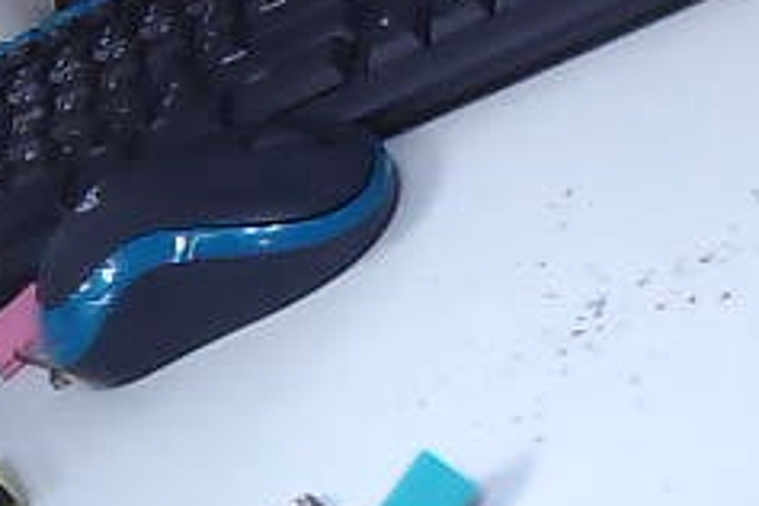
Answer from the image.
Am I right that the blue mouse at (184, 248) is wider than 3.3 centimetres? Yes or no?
Yes
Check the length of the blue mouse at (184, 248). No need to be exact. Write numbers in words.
Nine centimetres
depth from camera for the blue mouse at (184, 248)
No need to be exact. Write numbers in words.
Thirty-four centimetres
